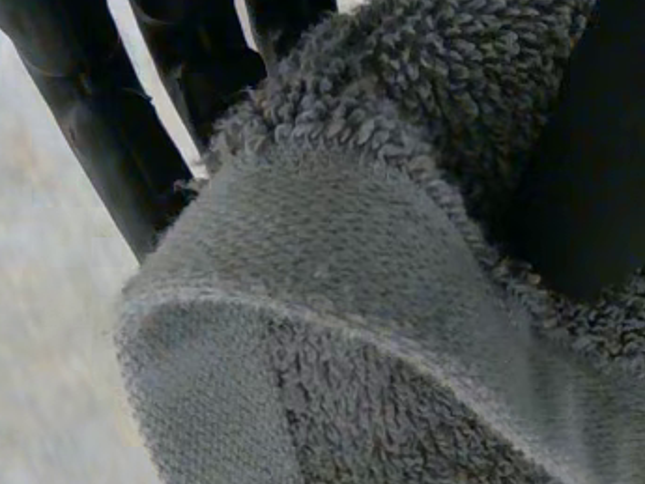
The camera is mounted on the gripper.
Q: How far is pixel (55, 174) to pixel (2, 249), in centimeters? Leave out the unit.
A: 8.0
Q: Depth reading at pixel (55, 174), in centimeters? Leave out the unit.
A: 68.5
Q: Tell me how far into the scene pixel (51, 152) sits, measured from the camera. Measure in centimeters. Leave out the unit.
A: 68.4
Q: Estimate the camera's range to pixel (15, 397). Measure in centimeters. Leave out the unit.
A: 68.4
